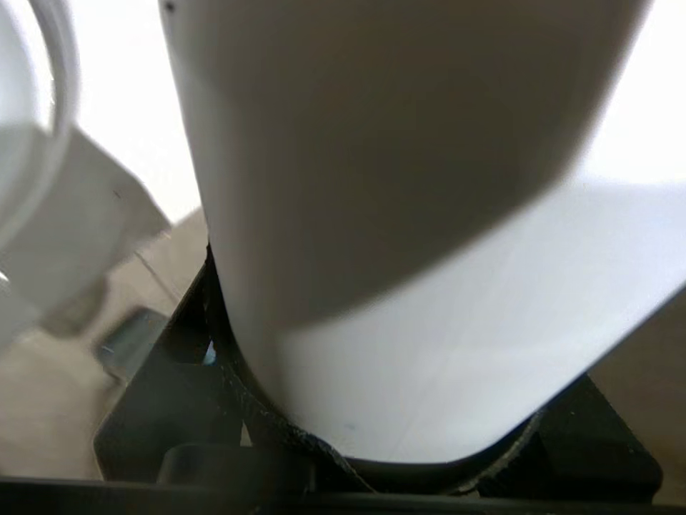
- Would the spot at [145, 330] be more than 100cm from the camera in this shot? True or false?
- False
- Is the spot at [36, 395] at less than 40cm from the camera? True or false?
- False
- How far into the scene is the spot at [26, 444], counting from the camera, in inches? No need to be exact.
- Looks like 24in.
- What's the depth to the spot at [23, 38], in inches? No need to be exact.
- About 12in.
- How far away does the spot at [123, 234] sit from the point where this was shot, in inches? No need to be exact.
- That's 12in.
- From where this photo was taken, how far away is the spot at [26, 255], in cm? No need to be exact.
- 30cm or so.
